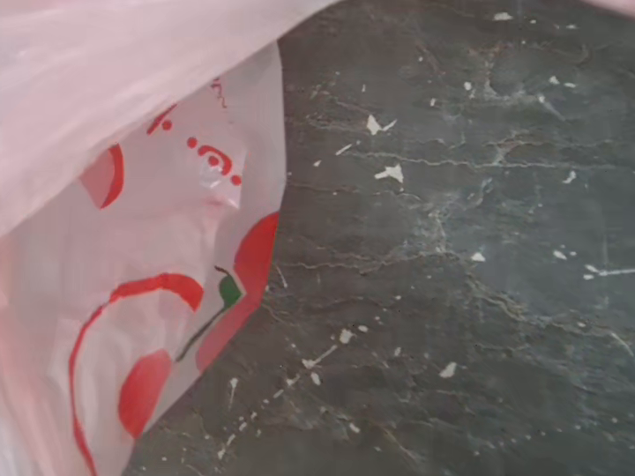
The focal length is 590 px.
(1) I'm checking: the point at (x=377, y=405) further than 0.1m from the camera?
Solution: yes
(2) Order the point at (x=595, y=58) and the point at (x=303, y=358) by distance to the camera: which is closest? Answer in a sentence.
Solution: Of the point at (x=595, y=58) and the point at (x=303, y=358), the one in front from the camera's view is the point at (x=303, y=358).
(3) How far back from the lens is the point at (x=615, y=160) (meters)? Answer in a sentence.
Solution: From the viewpoint of this photo, the point at (x=615, y=160) is 0.291m away.
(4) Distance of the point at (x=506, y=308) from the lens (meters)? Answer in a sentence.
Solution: The point at (x=506, y=308) lies at roughly 0.269m from the camera.
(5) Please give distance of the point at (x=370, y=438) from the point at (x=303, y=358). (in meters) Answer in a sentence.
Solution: The real-world distance between the point at (x=370, y=438) and the point at (x=303, y=358) is approximately 0.035m.
